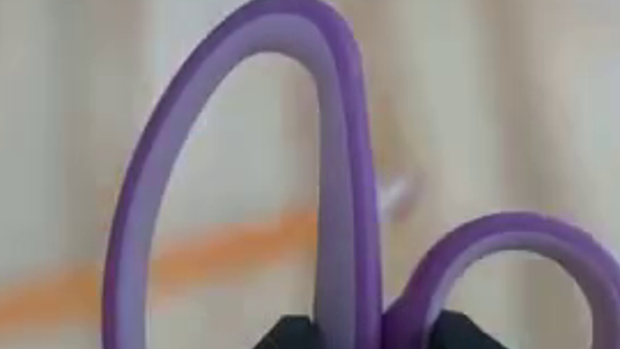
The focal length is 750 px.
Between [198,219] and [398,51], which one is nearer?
[198,219]

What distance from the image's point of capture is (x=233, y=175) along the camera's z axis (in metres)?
0.230

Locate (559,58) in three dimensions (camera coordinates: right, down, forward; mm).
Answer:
(88, -41, 266)

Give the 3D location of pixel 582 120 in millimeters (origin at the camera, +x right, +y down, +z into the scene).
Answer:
(93, -18, 256)

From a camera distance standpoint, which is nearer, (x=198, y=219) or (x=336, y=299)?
(x=336, y=299)

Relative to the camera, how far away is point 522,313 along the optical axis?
0.717ft

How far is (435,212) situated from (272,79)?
0.225 feet

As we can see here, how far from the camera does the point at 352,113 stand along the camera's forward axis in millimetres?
102

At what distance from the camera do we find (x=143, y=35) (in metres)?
0.250

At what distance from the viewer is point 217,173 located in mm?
229

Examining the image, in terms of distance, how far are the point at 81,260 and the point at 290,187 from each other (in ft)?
0.214

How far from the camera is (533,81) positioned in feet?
0.854

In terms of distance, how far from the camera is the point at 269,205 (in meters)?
0.226

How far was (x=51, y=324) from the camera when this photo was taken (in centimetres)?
20.2

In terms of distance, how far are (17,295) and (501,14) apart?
0.615 ft

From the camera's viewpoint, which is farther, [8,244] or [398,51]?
[398,51]

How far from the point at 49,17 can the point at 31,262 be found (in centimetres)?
8.6
